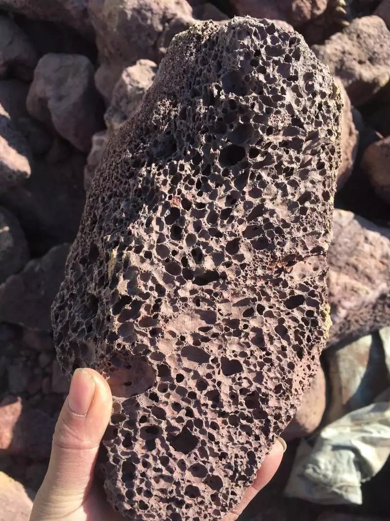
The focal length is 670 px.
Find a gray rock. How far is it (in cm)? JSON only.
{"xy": [66, 98], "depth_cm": 51.3}
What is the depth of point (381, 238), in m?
0.50
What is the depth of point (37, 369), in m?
0.51
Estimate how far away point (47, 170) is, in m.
0.54
